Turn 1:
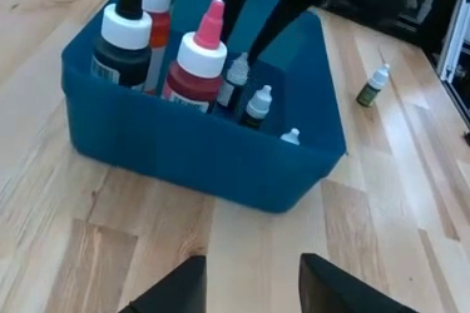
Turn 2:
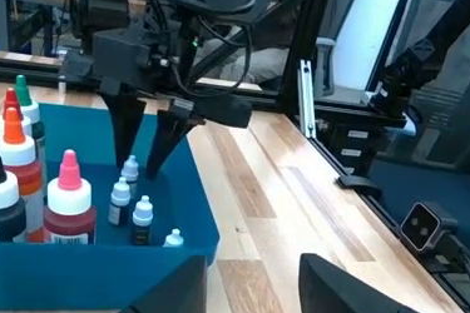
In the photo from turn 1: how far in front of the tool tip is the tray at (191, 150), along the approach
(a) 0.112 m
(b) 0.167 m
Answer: (b)
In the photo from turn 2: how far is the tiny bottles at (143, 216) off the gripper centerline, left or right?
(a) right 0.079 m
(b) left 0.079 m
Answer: (b)
